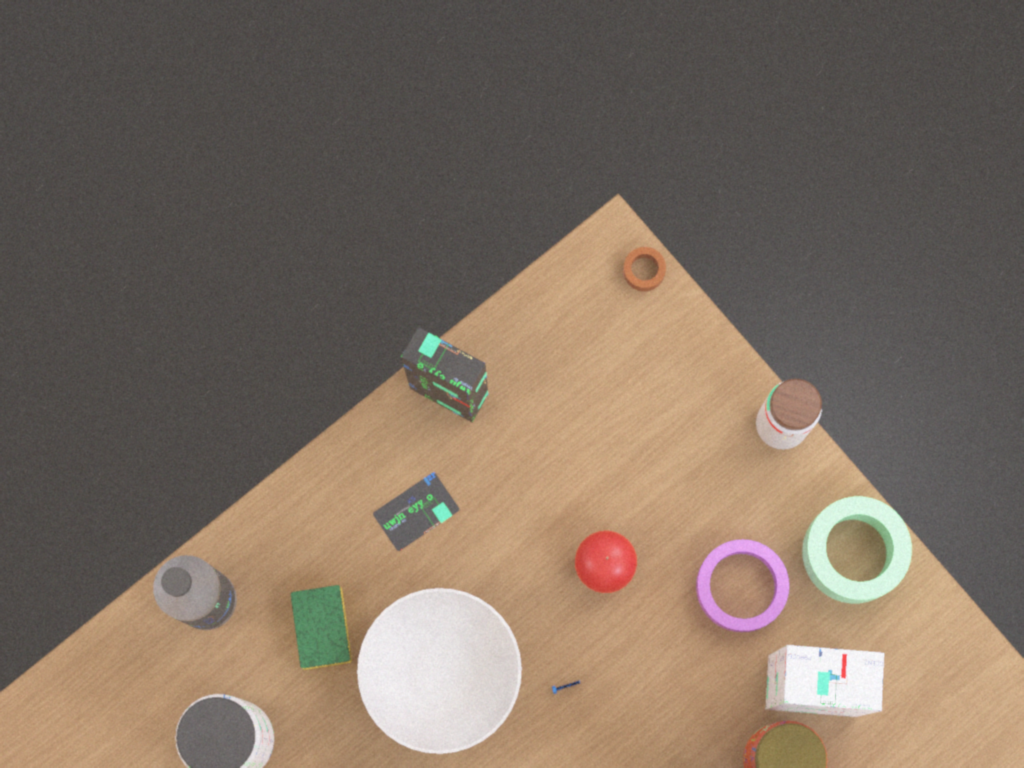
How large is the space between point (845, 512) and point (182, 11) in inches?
65.93

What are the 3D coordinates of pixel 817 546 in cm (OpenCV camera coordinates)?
(34.0, 18.1, 232.6)

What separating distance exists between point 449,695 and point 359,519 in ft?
0.737

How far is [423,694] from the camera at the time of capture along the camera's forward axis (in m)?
2.341

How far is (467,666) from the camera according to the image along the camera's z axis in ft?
7.698

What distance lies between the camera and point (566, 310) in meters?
2.428

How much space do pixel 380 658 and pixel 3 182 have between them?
1.460m

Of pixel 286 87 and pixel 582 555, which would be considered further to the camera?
pixel 286 87

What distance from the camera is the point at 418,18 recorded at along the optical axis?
3.494m

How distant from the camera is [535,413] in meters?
2.405

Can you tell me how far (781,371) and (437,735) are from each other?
4.109 feet

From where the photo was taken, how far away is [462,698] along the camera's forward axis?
2339mm

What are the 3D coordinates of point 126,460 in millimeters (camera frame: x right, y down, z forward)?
(-619, 123, 3353)

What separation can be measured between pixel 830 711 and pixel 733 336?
0.448 m

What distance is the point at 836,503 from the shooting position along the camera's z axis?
2.335m

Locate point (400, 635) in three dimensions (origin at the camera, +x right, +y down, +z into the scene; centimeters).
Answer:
(-12.5, 28.2, 234.1)

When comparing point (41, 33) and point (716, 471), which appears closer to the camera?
point (716, 471)

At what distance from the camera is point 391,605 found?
230.4 cm

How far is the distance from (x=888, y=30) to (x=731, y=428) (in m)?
1.315

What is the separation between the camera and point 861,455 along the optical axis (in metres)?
3.348

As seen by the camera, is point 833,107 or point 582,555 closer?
point 582,555
